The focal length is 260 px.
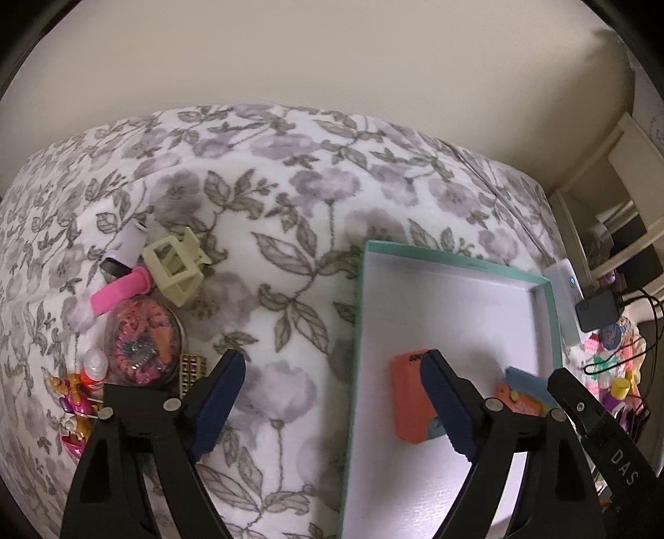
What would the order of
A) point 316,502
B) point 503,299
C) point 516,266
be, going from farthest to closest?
point 516,266
point 503,299
point 316,502

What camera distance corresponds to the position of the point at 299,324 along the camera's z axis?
0.187 m

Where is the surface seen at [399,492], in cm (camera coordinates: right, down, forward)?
(5.3, 16.1, 14.4)

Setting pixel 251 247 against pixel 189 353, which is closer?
pixel 189 353

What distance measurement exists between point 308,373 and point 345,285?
75 millimetres

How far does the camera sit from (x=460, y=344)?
0.641 ft

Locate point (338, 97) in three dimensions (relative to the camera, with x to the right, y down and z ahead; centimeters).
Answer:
(1.1, -26.3, 28.6)

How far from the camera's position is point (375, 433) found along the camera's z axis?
161 mm

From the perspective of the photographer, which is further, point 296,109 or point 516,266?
point 296,109

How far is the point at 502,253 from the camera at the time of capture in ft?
0.808

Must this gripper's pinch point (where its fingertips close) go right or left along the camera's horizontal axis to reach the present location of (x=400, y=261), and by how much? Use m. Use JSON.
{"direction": "right", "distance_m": 0.058}

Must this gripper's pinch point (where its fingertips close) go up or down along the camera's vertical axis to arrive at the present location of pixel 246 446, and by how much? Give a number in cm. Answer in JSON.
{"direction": "down", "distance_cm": 8.0}

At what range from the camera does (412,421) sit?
14.9 centimetres

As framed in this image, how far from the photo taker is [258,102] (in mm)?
288

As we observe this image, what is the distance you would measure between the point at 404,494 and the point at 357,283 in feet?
0.582

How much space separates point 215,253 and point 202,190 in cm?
7.8

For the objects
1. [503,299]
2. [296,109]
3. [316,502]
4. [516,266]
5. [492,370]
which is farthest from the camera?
[296,109]

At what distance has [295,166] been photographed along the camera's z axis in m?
0.244

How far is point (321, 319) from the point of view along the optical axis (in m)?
0.191

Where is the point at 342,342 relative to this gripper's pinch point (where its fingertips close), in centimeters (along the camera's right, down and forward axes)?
(0.9, 0.8, 5.6)

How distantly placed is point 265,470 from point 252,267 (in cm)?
15.7

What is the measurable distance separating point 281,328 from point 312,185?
140mm

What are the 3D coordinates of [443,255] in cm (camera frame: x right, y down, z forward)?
(9.4, -2.5, 19.7)

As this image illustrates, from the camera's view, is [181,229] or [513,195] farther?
[513,195]

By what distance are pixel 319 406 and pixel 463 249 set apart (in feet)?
0.667

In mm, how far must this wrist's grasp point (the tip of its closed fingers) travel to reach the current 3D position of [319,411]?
66

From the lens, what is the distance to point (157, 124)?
0.832 feet
